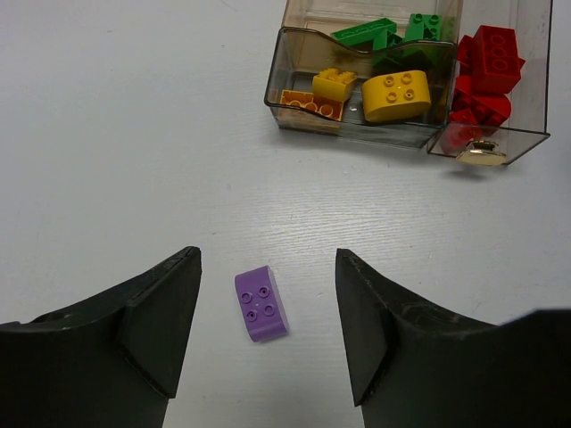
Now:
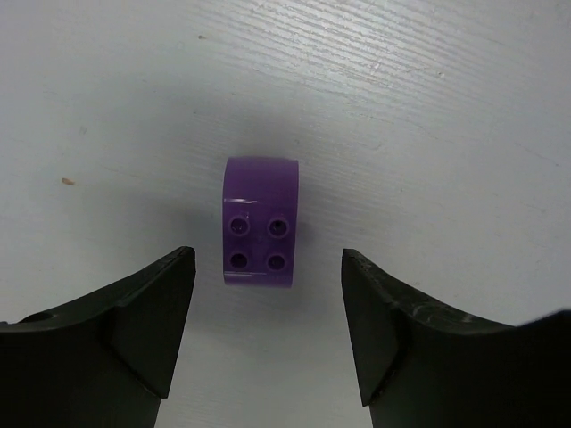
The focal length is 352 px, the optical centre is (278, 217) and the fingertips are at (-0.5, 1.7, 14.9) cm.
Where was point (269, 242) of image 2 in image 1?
[262, 299]
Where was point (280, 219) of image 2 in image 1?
[263, 286]
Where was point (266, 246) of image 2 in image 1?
[262, 302]
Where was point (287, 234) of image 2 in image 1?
[269, 293]
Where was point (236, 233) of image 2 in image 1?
[245, 301]
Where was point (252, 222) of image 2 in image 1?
[252, 292]
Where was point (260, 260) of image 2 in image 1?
[261, 311]
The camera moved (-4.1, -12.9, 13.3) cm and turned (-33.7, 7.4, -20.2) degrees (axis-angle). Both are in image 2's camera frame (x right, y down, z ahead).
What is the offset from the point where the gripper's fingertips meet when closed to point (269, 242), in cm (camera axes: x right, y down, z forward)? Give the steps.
In image 1: (262, 299)
Lens distortion: small
Without the rotation = (262, 299) rotated by (33.7, -7.4, 20.2) degrees = (223, 68)
Shift in y = 68 - 242 = -174 px
Pixels from centre = 68 - 217 = -149 px
Depth = (focal length × move down - pixels from centre × move ahead) / shift = (352 × (-12.9) - (-149) × 13.3) / (-174) = (-4540.8 - (-1981.7)) / (-174) = -2559.1 / (-174) = 14.7 cm
Right of the camera = (x - centre x) × depth / focal length = (269 - 278) × 14.7 / 352 = -0.4 cm
Down from the camera = (y - centre y) × depth / focal length = (242 - 217) × 14.7 / 352 = 1.0 cm
From the fingertips = (right, down, depth) - fingertips = (-0.4, 1.0, 14.7) - (-0.5, 1.7, 14.9) = (0.1, -0.7, -0.2) cm
Between the fingers? yes
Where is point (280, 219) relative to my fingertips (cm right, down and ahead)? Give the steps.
In image 1: (263, 286)
Lens distortion: small
Without the rotation = (263, 286) rotated by (33.7, -7.4, 20.2) degrees = (228, 55)
Shift in y = 55 - 219 = -164 px
Pixels from centre = 55 - 217 = -162 px
Depth = (focal length × move down - pixels from centre × move ahead) / shift = (352 × (-12.9) - (-162) × 13.3) / (-164) = (-4540.8 - (-2154.6)) / (-164) = -2386.2 / (-164) = 14.5 cm
Right of the camera = (x - centre x) × depth / focal length = (280 - 278) × 14.5 / 352 = 0.1 cm
Down from the camera = (y - centre y) × depth / focal length = (219 - 217) × 14.5 / 352 = 0.1 cm
From the fingertips = (right, down, depth) - fingertips = (0.1, 0.1, 14.5) - (-0.5, 1.7, 14.9) = (0.6, -1.6, -0.4) cm
Between the fingers? maybe
